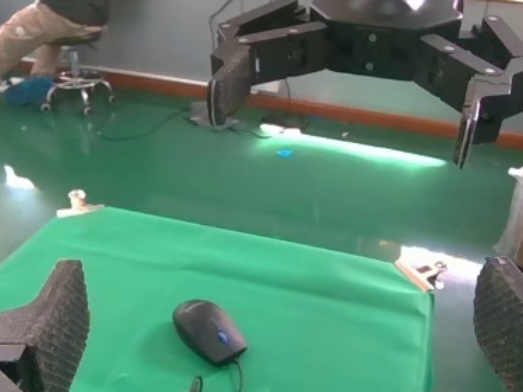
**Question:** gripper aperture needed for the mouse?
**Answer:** 57mm

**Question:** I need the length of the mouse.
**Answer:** 94mm

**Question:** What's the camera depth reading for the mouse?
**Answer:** 709mm

